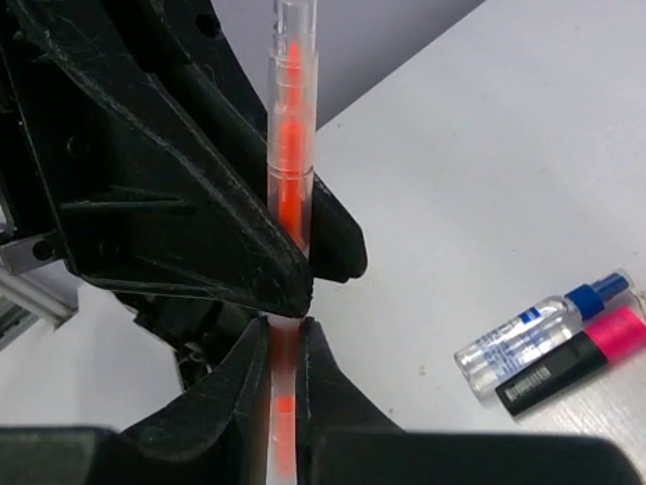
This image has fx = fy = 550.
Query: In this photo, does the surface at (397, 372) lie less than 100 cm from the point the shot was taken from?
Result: Yep.
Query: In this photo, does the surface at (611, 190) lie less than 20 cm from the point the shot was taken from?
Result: Nope.
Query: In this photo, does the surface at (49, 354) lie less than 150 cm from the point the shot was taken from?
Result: Yep.
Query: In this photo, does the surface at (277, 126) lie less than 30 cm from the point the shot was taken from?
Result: Yep.
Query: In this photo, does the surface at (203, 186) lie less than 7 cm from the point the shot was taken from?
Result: Nope.
